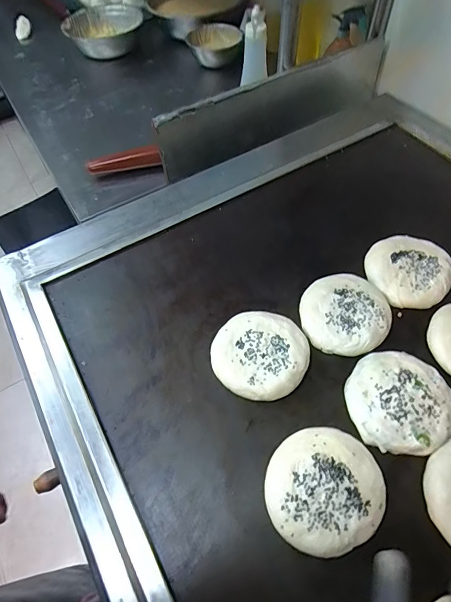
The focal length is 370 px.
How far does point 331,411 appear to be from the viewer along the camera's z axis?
1.479ft

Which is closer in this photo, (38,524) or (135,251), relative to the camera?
(135,251)

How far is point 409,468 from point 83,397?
0.403 m

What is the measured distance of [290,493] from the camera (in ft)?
1.287

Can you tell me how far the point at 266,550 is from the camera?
38.2 cm

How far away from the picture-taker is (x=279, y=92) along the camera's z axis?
2.592ft

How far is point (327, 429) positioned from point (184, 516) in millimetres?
187

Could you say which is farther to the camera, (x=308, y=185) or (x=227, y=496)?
(x=308, y=185)

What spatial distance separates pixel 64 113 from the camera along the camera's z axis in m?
1.000

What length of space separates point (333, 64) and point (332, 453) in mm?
811

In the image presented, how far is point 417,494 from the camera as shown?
0.405 metres

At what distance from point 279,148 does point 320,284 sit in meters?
0.348

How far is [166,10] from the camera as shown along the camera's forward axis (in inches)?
47.39

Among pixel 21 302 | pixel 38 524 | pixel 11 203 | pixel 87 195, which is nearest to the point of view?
pixel 21 302

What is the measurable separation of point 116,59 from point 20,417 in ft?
4.401

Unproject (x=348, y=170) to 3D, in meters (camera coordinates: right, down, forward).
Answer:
(0.226, -0.240, 0.682)

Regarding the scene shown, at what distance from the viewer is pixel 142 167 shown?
83.3 cm

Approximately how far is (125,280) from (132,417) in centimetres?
21.9

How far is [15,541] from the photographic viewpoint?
1.247 metres

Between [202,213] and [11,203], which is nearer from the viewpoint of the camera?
[202,213]

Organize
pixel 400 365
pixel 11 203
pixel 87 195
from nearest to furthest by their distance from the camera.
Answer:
pixel 400 365 → pixel 87 195 → pixel 11 203

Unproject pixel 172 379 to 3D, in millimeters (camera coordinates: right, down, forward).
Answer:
(-69, 103, 490)

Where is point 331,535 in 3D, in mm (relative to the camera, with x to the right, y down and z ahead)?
(105, 232, 369)
